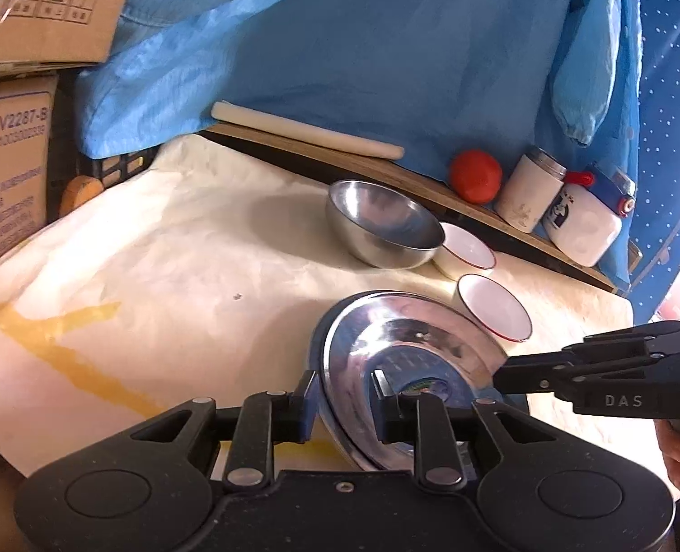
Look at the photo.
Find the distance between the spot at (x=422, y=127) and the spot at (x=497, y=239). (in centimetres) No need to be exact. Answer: Roughly 18 centimetres in a straight line.
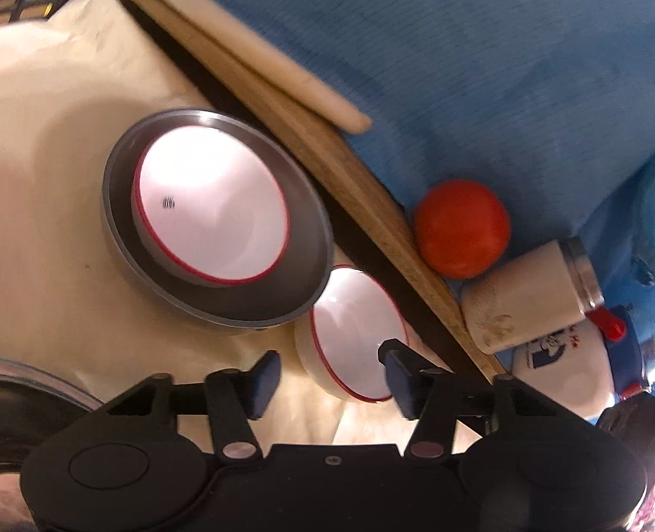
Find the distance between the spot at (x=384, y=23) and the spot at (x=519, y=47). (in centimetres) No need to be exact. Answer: Roughly 10 centimetres in a straight line.
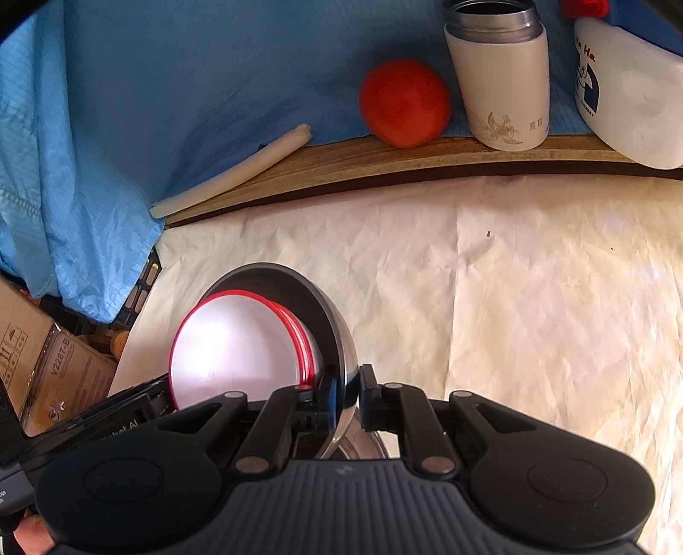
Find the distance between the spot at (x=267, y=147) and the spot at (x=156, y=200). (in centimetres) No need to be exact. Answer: Roughly 19 centimetres in a straight line.
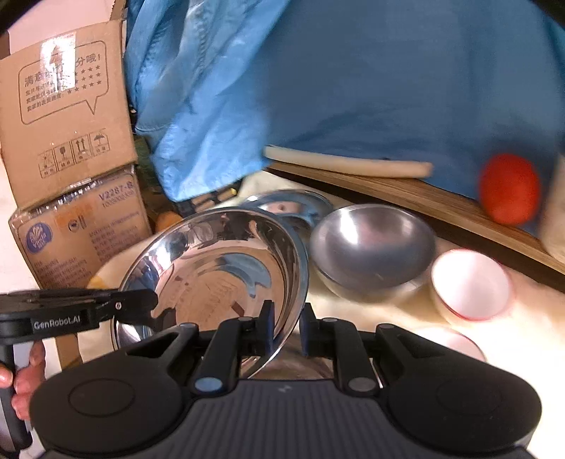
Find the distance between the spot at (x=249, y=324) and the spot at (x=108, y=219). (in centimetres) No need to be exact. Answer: Roughly 32 centimetres in a straight line.
